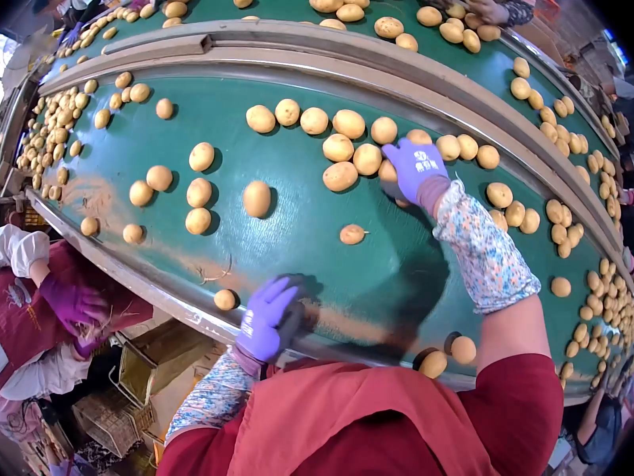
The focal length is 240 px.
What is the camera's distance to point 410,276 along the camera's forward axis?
0.430 m

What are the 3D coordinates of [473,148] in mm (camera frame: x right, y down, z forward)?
(306, -177, 380)

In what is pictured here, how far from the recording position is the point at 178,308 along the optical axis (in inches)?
15.64

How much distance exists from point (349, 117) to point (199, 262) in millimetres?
406

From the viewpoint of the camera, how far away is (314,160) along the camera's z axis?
44.2cm

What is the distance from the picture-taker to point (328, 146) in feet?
1.338

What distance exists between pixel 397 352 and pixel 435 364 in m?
0.084

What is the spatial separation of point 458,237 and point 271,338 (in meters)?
0.288

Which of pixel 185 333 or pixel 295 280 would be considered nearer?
pixel 295 280

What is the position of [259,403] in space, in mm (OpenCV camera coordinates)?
(-64, 188, 226)

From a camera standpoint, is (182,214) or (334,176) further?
(182,214)

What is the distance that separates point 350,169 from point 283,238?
174 mm

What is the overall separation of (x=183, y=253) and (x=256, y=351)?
0.272 meters

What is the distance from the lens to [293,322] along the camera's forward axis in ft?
1.137

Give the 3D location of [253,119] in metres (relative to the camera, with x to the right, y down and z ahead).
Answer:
(-0.115, -0.222, 0.404)

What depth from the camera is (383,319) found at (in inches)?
16.89

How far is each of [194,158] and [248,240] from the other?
0.194 meters

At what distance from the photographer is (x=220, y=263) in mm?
453

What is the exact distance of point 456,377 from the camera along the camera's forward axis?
1.272 ft

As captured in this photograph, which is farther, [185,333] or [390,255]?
[185,333]

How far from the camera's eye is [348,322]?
43.3 centimetres

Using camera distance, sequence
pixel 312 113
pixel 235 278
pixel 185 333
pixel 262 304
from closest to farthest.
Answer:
pixel 262 304
pixel 312 113
pixel 235 278
pixel 185 333

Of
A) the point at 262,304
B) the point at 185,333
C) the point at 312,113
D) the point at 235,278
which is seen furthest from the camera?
the point at 185,333
